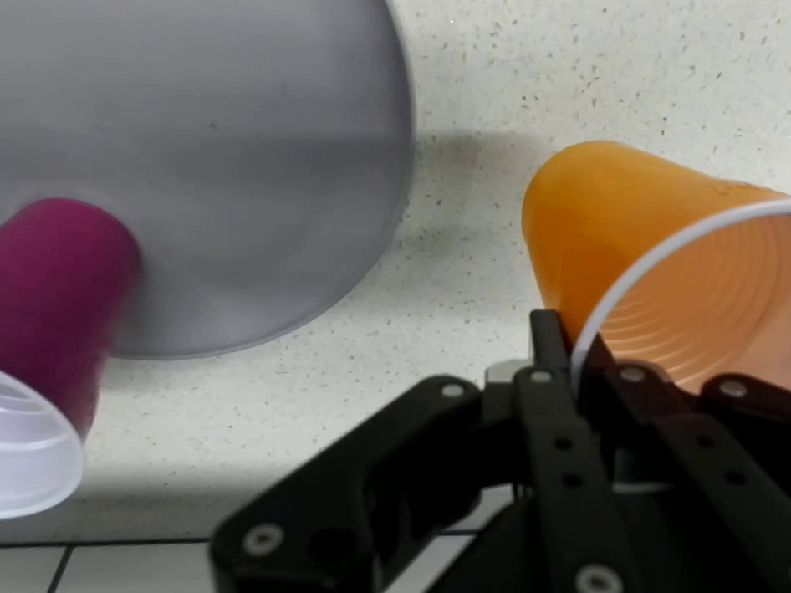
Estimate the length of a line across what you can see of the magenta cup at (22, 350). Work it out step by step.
Physical size ~ 12.9 cm
Opposite edges: (22, 209), (22, 515)
Apparent size = 515 - 209 = 306 px
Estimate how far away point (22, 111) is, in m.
0.261
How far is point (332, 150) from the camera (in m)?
0.283
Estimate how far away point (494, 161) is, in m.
0.299
